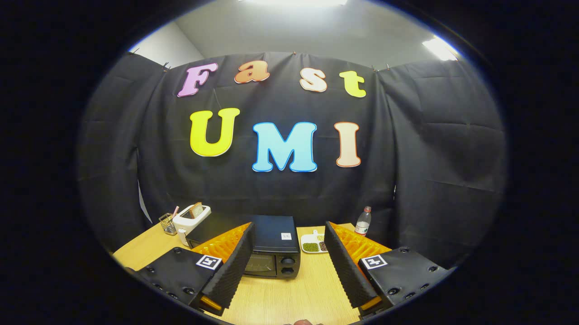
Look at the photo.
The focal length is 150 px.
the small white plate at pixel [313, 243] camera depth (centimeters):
59
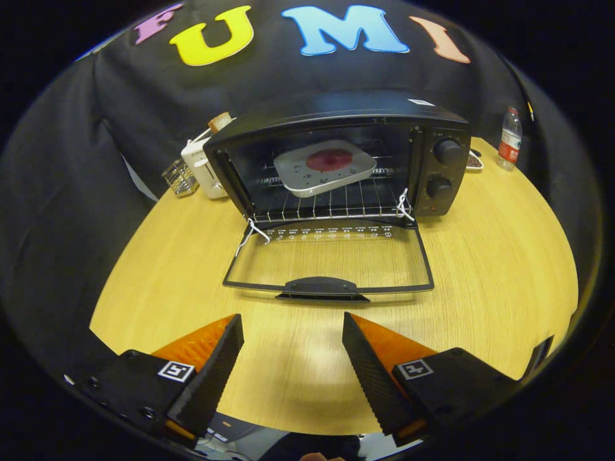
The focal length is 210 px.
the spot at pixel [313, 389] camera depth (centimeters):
17
